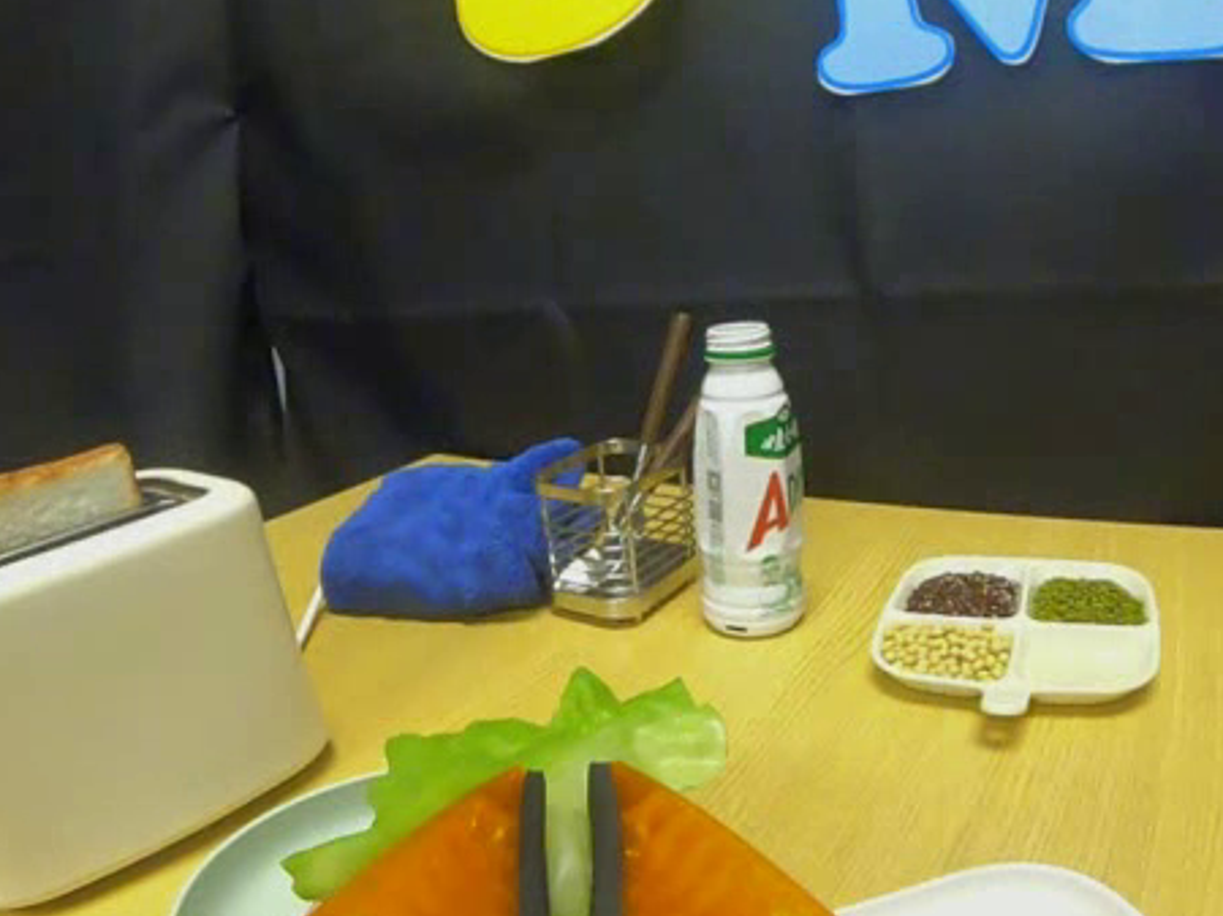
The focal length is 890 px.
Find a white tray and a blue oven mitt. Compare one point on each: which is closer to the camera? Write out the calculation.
White tray: pixel (1077, 659), depth ~ 39.1 cm
Blue oven mitt: pixel (436, 558), depth ~ 56.0 cm
Comparison: 39.1 < 56.0
Closer: white tray
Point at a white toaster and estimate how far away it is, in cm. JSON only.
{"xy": [63, 686], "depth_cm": 28.8}
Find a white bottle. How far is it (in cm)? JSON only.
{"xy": [751, 449], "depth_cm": 48.2}
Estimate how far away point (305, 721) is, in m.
0.39
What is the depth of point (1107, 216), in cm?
53.8
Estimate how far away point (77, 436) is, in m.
1.05
